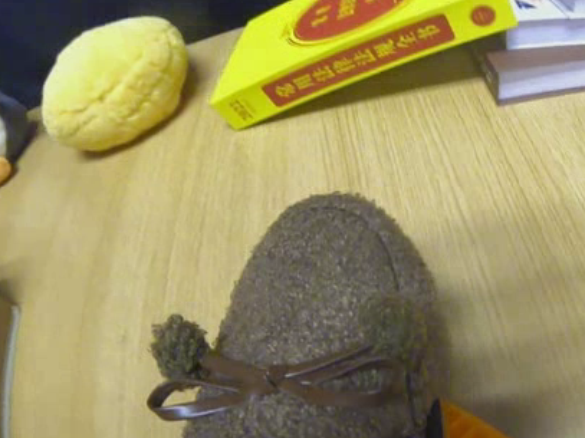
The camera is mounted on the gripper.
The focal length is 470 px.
* **pixel (x=260, y=30) distance from lens:** 43.0 centimetres
* **pixel (x=529, y=101)/the fuzzy brown shoe @ (x=319, y=343) farther from lens:** pixel (x=529, y=101)
* **distance from camera to pixel (x=381, y=138):** 33.1 centimetres
* **pixel (x=548, y=114) range from camera:** 29.1 centimetres
* **depth to pixel (x=529, y=384):** 19.6 centimetres
